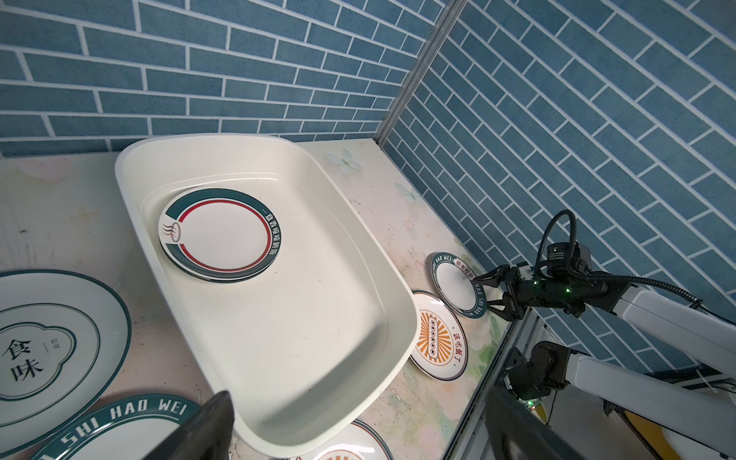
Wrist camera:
Which way should the end effector shift to line up with the plate located at column 65, row 318, left or right? Reply in plain English.
Easy: left.

tcp to the plate located at column 65, row 318 along the approach axis, how far
Reply in plain English.
The plate located at column 65, row 318 is 180 millimeters ahead.

